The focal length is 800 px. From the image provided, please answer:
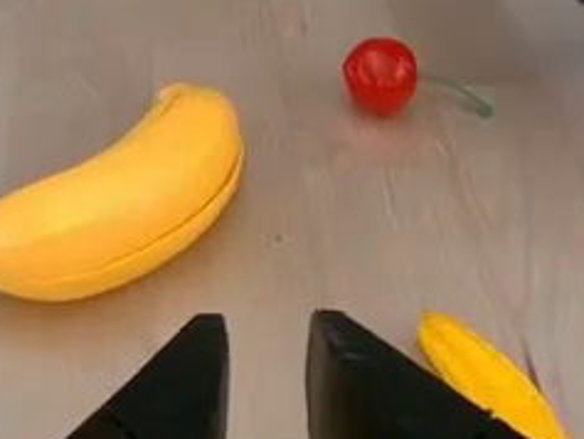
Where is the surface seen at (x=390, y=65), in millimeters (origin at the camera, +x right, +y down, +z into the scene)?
(31, -50, 267)

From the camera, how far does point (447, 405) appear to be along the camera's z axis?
8.0 centimetres

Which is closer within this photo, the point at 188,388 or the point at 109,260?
the point at 188,388

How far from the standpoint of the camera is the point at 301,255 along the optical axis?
237 millimetres

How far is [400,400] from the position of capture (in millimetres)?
80

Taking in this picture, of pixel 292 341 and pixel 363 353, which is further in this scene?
pixel 292 341

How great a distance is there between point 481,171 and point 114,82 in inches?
5.03

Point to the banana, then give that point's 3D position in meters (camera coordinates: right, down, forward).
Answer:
(107,203), at (-0.048, -0.004, 0.200)

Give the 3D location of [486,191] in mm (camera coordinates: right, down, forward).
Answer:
(61, -9, 265)

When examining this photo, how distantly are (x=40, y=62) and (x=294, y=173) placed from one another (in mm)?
101

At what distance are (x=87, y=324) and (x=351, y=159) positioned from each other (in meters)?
0.104

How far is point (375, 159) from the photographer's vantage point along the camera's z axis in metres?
0.267

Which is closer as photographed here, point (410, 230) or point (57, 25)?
point (410, 230)

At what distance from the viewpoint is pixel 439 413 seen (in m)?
0.077

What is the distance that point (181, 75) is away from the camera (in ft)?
0.925

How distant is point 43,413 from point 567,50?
23.8 centimetres

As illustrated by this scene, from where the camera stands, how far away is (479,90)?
0.298 m

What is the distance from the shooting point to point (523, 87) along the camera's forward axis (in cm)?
30.2
